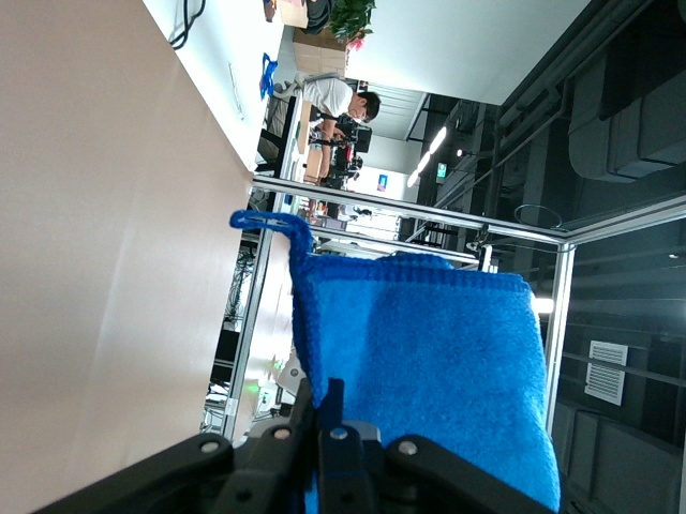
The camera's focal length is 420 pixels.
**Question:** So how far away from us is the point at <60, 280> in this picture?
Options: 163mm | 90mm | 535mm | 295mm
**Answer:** 535mm

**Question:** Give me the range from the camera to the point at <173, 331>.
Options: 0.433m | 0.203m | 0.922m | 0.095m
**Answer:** 0.922m

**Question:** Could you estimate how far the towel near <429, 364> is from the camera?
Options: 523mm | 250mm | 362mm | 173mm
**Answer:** 173mm

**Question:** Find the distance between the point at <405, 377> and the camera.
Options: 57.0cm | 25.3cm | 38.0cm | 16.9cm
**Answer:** 16.9cm

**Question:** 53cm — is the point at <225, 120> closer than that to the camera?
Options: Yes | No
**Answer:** No

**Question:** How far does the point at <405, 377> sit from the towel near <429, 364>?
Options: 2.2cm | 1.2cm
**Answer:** 1.2cm

